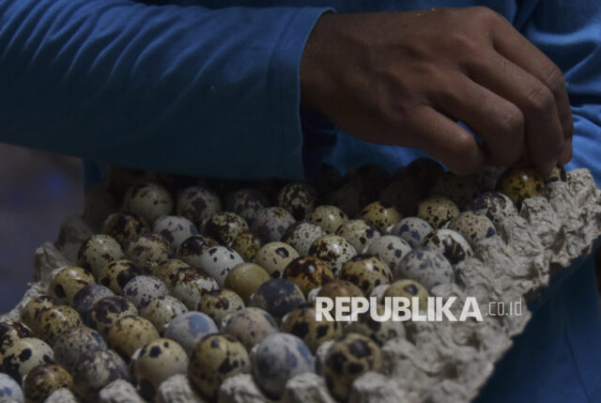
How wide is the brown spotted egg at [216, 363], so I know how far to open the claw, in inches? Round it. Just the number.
1

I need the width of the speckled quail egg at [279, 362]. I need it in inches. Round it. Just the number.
1

